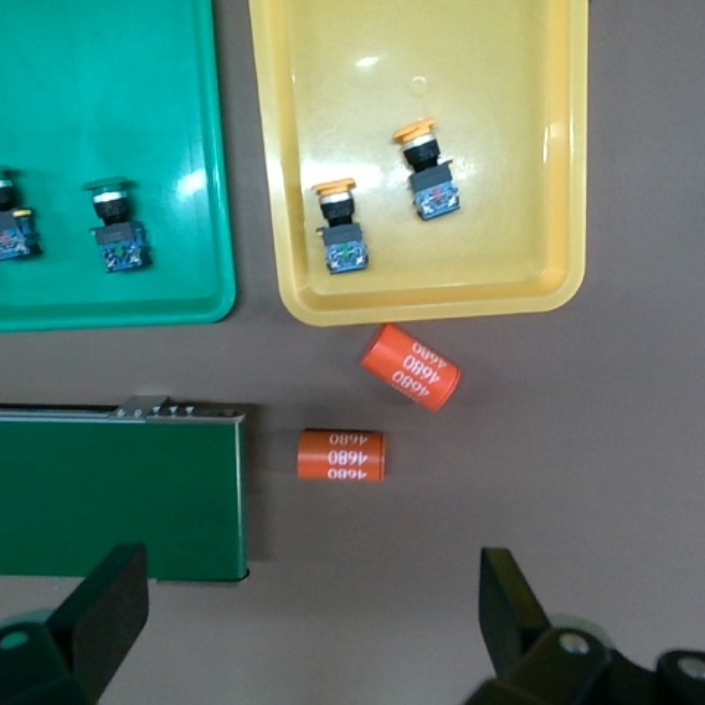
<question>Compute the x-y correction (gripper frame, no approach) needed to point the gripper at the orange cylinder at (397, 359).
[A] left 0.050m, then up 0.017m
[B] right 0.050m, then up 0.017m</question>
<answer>[B] right 0.050m, then up 0.017m</answer>
